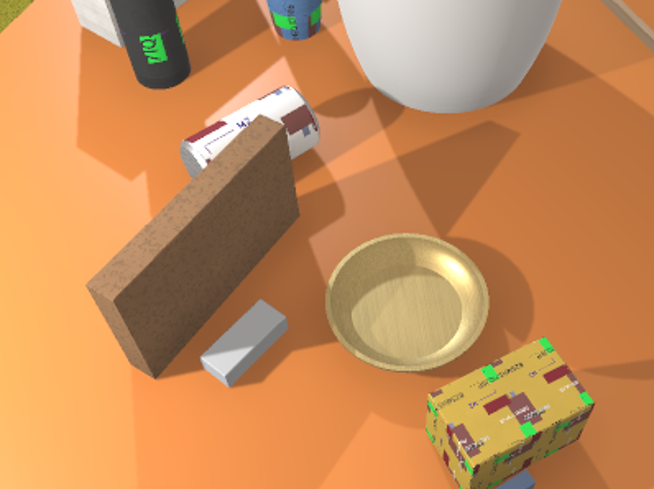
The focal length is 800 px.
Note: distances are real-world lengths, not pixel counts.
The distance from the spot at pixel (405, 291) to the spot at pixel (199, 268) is 0.179 metres.
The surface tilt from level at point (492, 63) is 81°.
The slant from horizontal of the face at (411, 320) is 0°.
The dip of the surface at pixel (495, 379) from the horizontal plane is 0°.
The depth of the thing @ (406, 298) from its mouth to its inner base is 0.019 metres.
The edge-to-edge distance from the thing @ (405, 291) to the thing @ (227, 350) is 0.034 metres.
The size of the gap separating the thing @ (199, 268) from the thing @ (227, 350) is 0.027 metres.
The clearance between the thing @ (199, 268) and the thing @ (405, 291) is 0.073 metres.
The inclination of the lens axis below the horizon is 53°.
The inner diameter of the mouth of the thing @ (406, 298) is 0.130 metres.
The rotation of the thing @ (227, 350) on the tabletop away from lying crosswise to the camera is 49°.
